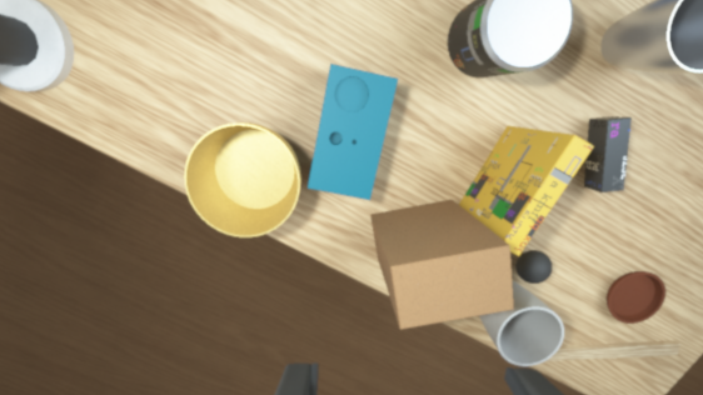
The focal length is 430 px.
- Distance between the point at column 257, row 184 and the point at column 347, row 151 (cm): 12.2
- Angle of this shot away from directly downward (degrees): 13
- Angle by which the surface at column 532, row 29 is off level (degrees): 0
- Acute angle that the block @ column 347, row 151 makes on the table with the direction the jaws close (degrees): 80
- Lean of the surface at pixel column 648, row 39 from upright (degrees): 3
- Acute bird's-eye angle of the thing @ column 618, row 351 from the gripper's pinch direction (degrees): 4
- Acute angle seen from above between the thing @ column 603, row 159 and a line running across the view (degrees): 85
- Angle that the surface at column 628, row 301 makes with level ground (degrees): 0
